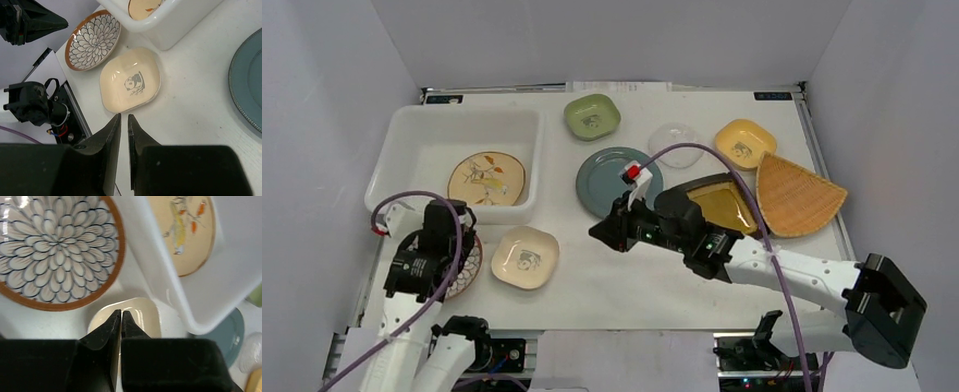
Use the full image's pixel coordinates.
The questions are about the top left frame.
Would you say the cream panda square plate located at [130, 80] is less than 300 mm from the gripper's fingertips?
Yep
